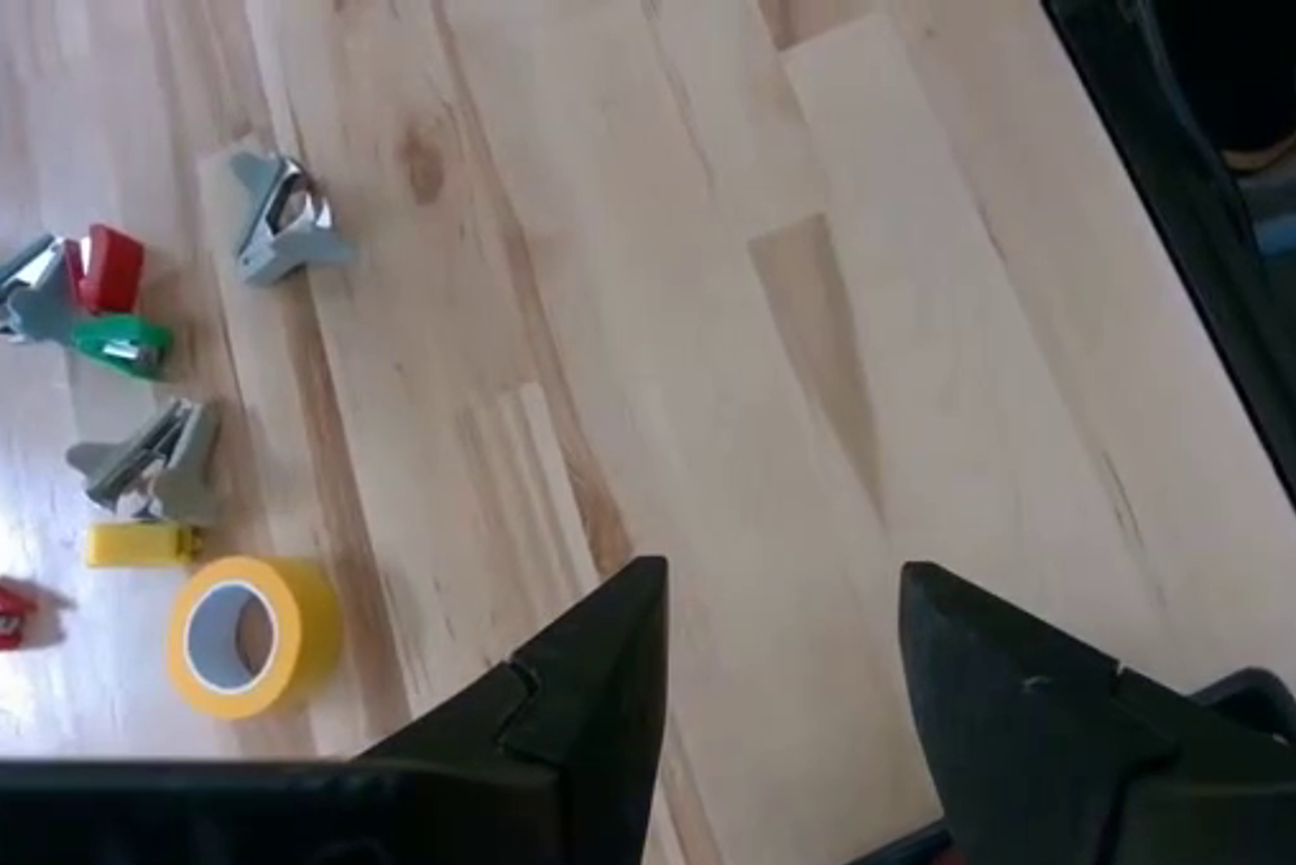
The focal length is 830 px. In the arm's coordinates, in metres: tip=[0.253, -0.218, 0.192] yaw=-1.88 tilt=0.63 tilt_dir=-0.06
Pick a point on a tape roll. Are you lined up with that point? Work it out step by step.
Tape roll: pixel (233, 692)
Going straight down, the gripper lands at: (833, 659)
Offset right in the picture ≈ -0.223 m
Offset up in the picture ≈ -0.012 m
Picture right, in the arm's axes = (cos(yaw), sin(yaw)) = (cos(-1.88), sin(-1.88)) = (-0.304, -0.953)
Picture up, in the arm's axes = (-sin(yaw), cos(yaw)) = (0.953, -0.304)
Move = offset right · picture right + offset up · picture up = -0.223 · (-0.304, -0.953) + (-0.012) · (0.953, -0.304) = (0.056, 0.216) m
New position = tip + move = (0.253, -0.218) + (0.056, 0.216) = (0.309, -0.002) m
Distance to move = √(0.056² + 0.216²) = 0.223 m
Lined up (within 0.02 m)? 0.223 ≥ 0.02, so no
